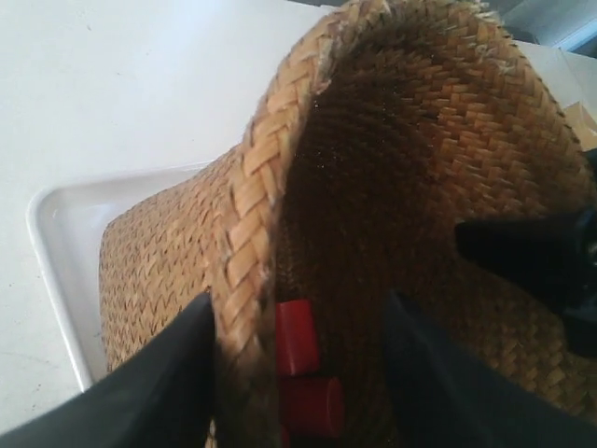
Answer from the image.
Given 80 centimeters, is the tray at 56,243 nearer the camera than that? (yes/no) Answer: Yes.
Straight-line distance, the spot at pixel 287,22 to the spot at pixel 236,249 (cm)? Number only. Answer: 61.9
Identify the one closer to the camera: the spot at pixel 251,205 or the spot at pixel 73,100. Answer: spot at pixel 251,205
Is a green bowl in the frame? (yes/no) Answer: No.
